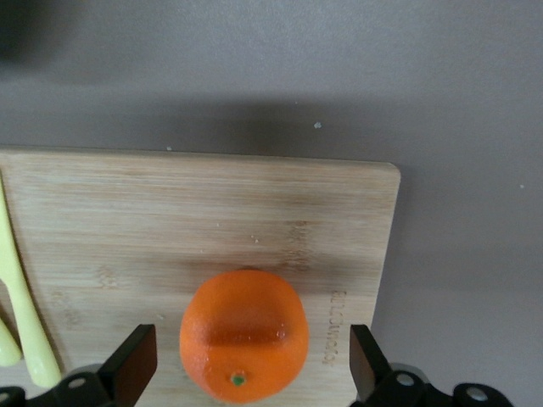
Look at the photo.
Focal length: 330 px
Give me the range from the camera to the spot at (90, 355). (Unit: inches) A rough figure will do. 9 in
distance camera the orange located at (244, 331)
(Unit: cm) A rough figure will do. 17 cm
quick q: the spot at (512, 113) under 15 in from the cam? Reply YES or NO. YES
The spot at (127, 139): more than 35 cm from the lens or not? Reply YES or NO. NO
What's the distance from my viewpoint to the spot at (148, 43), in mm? 172 mm
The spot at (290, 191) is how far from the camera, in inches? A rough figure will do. 8 in
